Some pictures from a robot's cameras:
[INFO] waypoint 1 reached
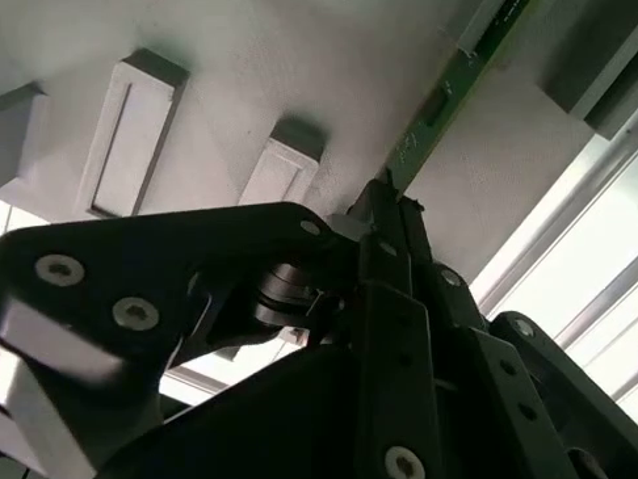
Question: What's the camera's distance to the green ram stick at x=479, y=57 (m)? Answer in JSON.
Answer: {"result_m": 0.133}

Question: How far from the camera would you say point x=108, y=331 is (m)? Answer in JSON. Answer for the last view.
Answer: {"result_m": 0.071}

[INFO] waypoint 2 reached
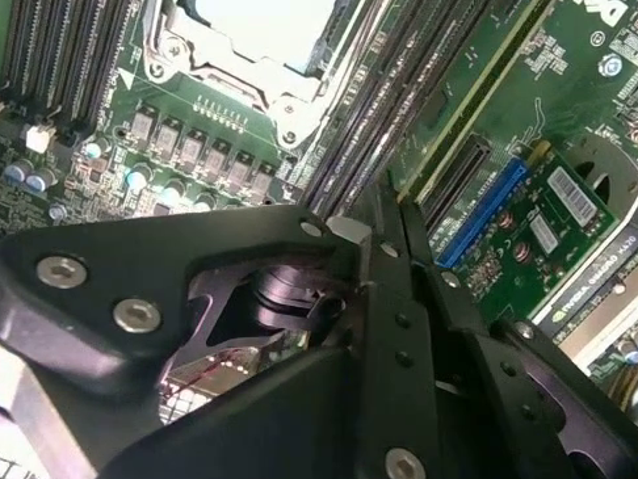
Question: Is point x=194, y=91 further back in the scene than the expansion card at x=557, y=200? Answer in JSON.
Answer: {"result": true}

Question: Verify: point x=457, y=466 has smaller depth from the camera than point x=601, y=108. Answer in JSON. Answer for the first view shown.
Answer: {"result": true}

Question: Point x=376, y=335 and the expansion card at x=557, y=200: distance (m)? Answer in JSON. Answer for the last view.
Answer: {"result_m": 0.113}

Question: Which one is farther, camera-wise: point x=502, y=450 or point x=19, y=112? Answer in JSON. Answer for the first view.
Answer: {"result": "point x=19, y=112"}

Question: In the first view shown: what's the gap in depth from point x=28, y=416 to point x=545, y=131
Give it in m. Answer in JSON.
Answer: {"result_m": 0.085}

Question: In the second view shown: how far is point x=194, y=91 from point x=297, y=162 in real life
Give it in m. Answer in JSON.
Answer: {"result_m": 0.048}

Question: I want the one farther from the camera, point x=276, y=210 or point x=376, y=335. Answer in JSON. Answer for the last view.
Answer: {"result": "point x=276, y=210"}

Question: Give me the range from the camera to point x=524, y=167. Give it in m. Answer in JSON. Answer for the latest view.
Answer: {"result_m": 0.199}

